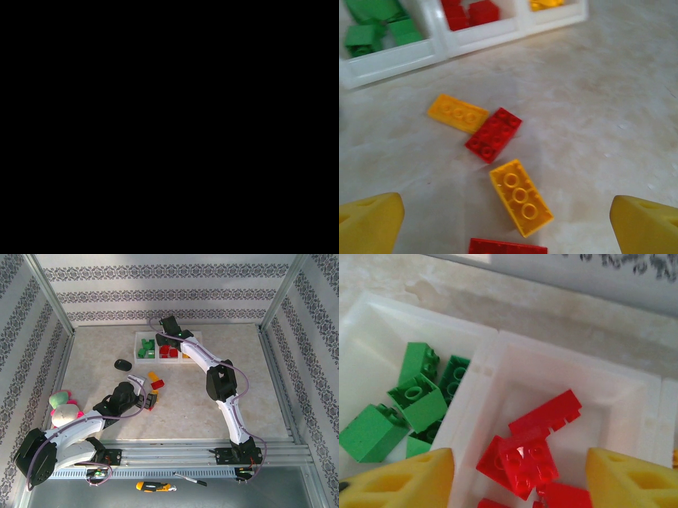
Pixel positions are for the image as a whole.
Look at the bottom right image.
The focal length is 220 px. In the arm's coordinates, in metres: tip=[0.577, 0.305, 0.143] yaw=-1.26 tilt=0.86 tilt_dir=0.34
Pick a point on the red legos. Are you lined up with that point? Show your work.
Red legos: pixel (527, 460)
Where the gripper would land if it went straight down: (522, 464)
Gap right in the picture ≈ 0.003 m
Gap up in the picture ≈ 0.003 m
Picture right, in the arm's axes = (cos(yaw), sin(yaw)) = (cos(-1.26), sin(-1.26)) = (0.306, -0.952)
Picture up, in the arm's axes = (-sin(yaw), cos(yaw)) = (0.952, 0.306)
Move = gap right · picture right + gap up · picture up = 0.003 · (0.306, -0.952) + 0.003 · (0.952, 0.306) = (0.004, -0.002) m
Goal = tip + move = (0.577, 0.305) + (0.004, -0.002) = (0.581, 0.303) m
Distance to move = √(0.004² + (-0.002)²) = 0.004 m
Lined up (within 0.02 m)? 0.004 < 0.02, so yes
